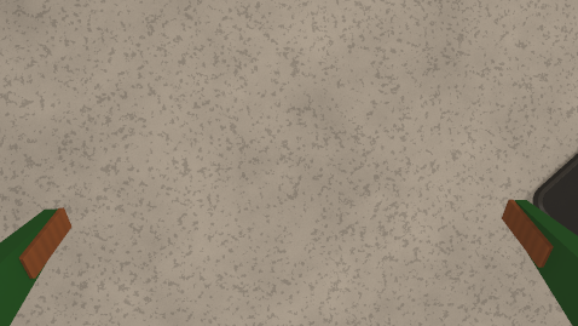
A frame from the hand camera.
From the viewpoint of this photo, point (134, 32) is 23.8cm away.
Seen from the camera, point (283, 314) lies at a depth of 24.0cm.
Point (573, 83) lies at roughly 25.8cm from the camera.
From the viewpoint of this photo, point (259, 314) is 23.9cm away.
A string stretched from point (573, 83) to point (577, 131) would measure 3.3cm.
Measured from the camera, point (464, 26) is 25.3cm away.
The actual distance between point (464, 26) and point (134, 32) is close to 21.5cm.
